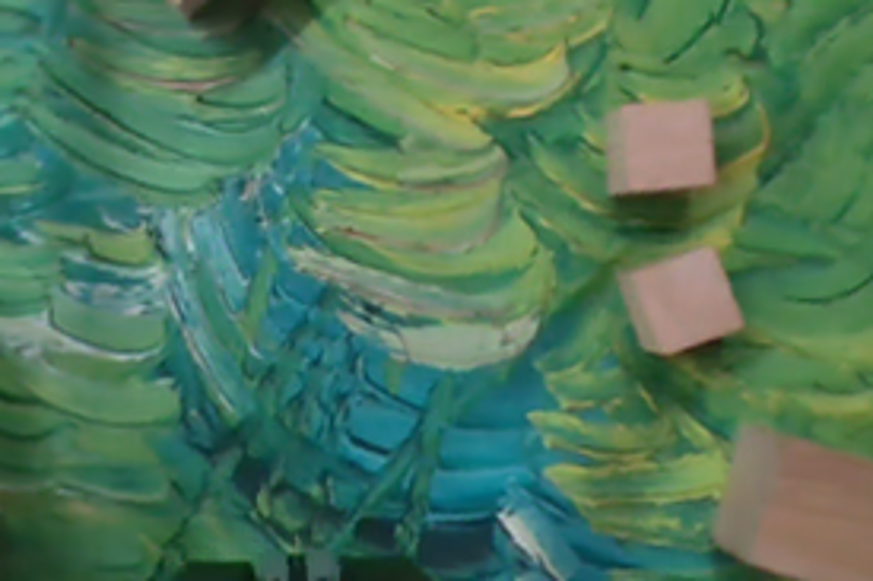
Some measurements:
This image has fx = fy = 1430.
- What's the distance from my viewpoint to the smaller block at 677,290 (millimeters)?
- Roughly 320 mm.
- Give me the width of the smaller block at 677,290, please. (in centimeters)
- Approximately 2.2 cm.
